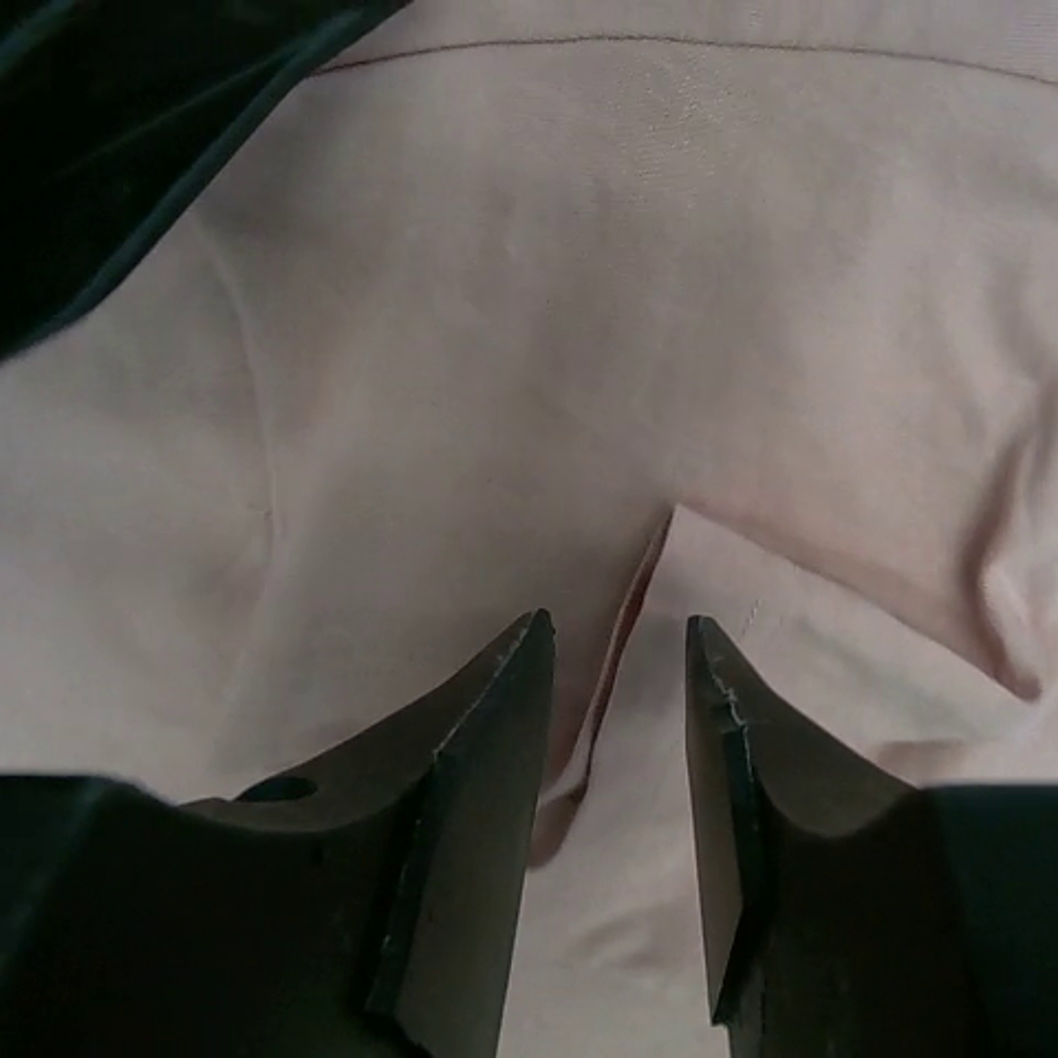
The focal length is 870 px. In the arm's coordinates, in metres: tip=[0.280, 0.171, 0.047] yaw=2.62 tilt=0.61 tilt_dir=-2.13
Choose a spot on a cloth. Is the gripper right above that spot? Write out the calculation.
Cloth: at (933, 318)
Where the gripper would land: (618, 582)
Error right in the image ≈ 0.059 m
Error up in the image ≈ 0.054 m
Image right, in the arm's axes = (cos(yaw), sin(yaw)) = (cos(2.62), sin(2.62)) = (-0.867, 0.498)
Image up, in the arm's axes = (-sin(yaw), cos(yaw)) = (-0.498, -0.867)
Move = error right × image right + error up × image up = 0.059 × (-0.867, 0.498) + 0.054 × (-0.498, -0.867) = (-0.078, -0.017) m
New position = tip + move = (0.280, 0.171) + (-0.078, -0.017) = (0.202, 0.154) m
Distance to move = √((-0.078)² + (-0.017)²) = 0.080 m
Lined up (within 0.02 m)? 0.080 ≥ 0.02, so no
